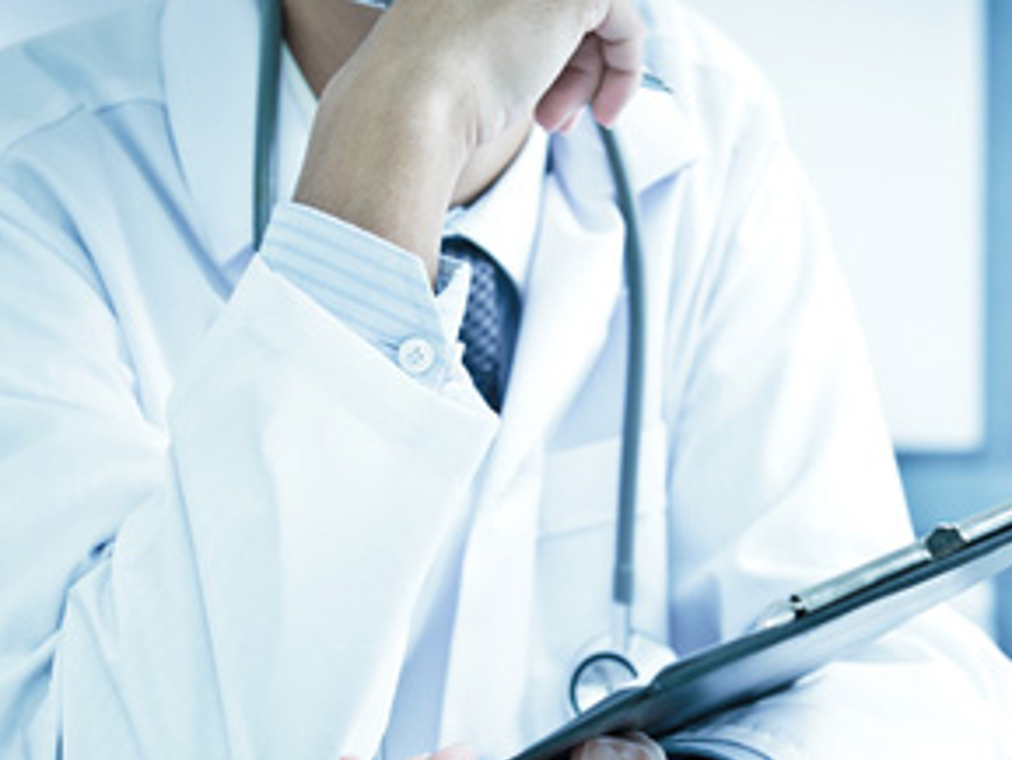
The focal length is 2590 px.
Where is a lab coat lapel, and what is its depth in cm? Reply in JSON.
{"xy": [534, 418], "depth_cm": 122.4}
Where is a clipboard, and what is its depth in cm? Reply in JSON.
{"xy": [842, 618], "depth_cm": 81.5}
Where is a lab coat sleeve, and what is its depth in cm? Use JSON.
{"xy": [817, 523], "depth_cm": 122.4}
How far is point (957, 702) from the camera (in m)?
1.134
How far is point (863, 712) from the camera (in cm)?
108.1
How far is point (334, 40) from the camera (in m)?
1.258
